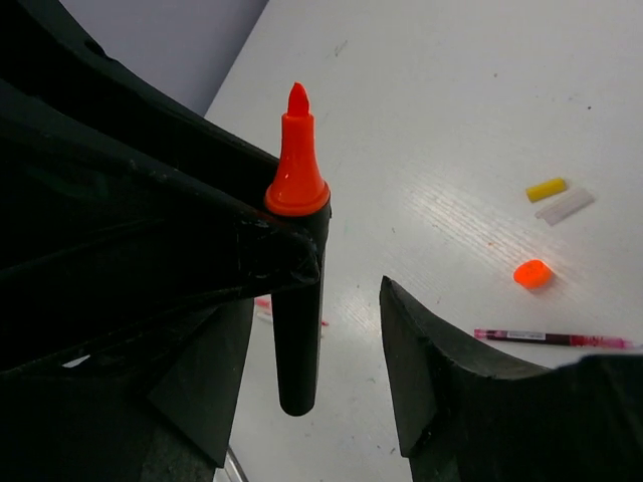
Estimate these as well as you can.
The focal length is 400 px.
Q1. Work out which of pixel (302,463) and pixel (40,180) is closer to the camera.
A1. pixel (40,180)

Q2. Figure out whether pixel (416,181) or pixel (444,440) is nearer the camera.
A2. pixel (444,440)

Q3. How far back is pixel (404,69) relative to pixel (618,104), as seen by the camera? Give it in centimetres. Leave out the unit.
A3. 15.0

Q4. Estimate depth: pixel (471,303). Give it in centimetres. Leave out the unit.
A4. 37.3

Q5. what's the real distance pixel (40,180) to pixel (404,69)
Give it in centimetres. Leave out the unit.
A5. 47.8

